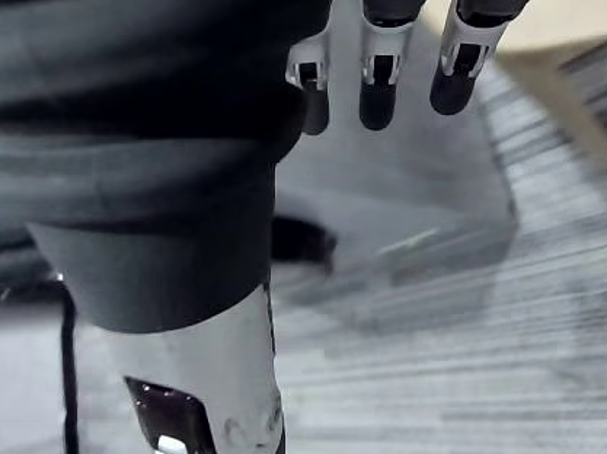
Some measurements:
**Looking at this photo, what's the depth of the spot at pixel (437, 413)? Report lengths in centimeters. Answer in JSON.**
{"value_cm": 74.3}

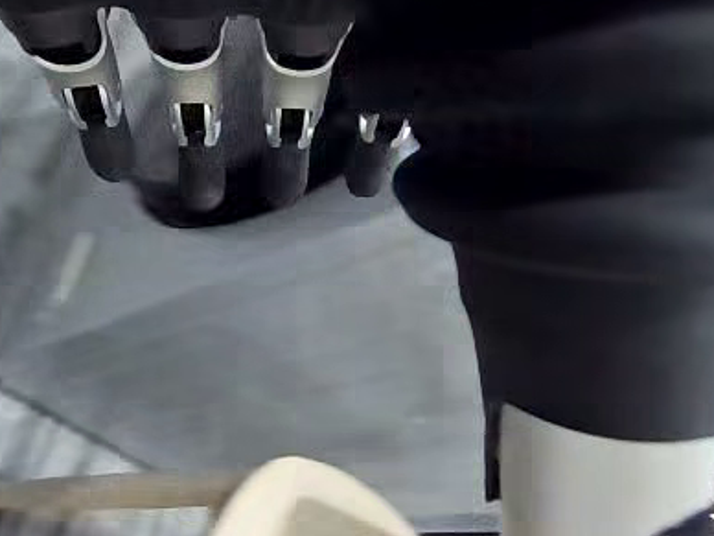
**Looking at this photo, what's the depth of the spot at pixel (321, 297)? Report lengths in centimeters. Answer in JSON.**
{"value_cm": 46.3}

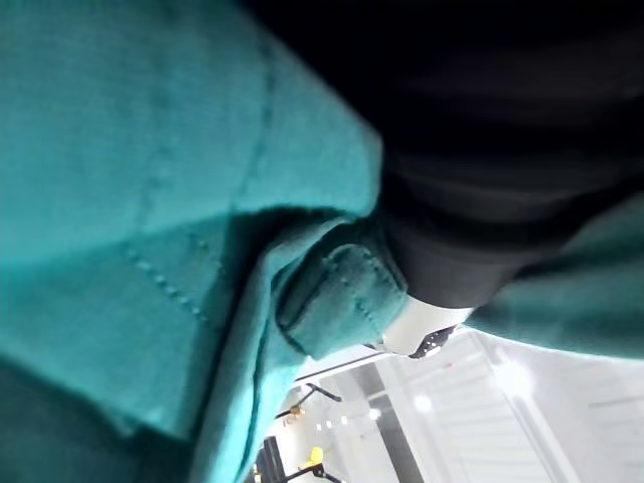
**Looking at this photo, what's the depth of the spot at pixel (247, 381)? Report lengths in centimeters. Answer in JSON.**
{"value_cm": 6.5}

